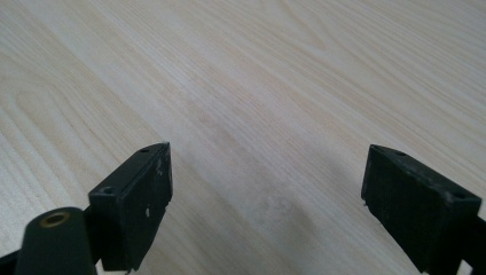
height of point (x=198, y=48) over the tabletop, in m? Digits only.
0.000

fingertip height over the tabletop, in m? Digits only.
0.021

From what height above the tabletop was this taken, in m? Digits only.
0.122

